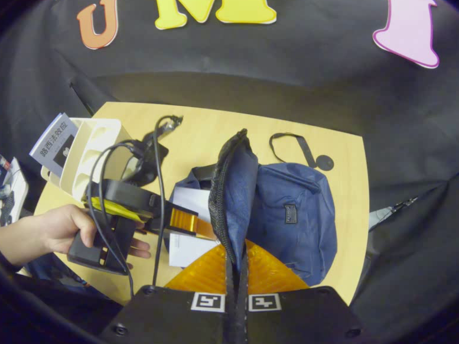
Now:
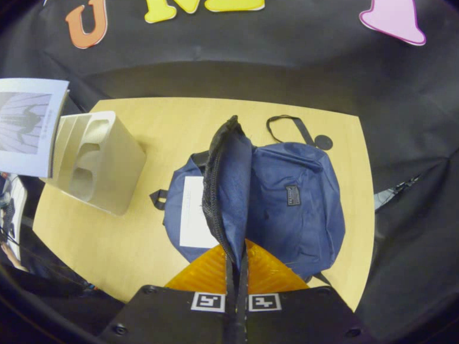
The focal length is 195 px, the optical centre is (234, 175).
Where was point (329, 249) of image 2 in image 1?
[320, 267]
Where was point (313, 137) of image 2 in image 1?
[315, 157]
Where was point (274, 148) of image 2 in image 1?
[276, 167]
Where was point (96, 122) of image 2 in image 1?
[101, 128]
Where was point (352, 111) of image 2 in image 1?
[356, 131]
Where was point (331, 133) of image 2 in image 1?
[333, 153]
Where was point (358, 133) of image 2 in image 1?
[360, 153]
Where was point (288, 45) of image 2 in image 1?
[297, 63]
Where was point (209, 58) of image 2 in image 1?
[217, 71]
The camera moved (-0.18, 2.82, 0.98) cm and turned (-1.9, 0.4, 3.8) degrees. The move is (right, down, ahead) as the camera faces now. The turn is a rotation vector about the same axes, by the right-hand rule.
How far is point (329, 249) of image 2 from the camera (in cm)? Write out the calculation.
In image 1: (320, 267)
Lens distortion: too large to triangulate
Depth by eye ≈ 34.7 cm
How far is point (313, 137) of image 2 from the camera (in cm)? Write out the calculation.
In image 1: (315, 157)
Lens distortion: too large to triangulate
Depth by eye ≈ 52.5 cm
